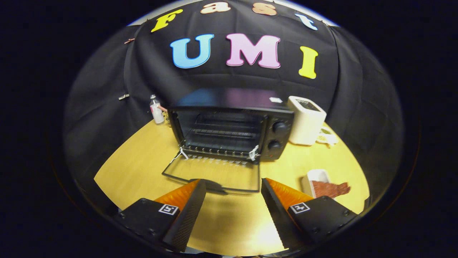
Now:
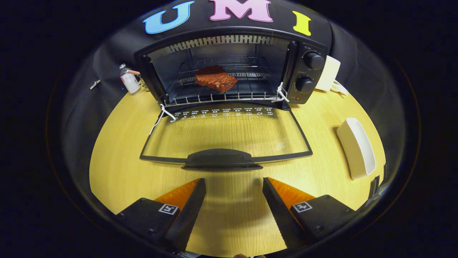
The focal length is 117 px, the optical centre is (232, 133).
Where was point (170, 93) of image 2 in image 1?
[187, 139]
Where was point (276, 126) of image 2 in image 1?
[250, 173]
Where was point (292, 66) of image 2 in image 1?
[264, 134]
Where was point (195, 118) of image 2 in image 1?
[199, 160]
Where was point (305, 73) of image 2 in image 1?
[274, 139]
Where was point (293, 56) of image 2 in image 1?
[265, 126]
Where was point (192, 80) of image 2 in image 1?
[203, 131]
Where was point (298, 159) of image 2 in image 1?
[258, 196]
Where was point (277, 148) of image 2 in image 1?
[245, 187]
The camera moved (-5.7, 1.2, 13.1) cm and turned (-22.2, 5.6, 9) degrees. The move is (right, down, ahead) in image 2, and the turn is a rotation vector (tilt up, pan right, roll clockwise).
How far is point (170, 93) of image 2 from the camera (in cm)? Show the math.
In image 1: (187, 139)
Lens distortion: too large to triangulate
Depth by eye ≈ 22.4 cm
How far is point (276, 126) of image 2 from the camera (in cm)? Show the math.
In image 1: (250, 173)
Lens distortion: too large to triangulate
Depth by eye ≈ 21.8 cm
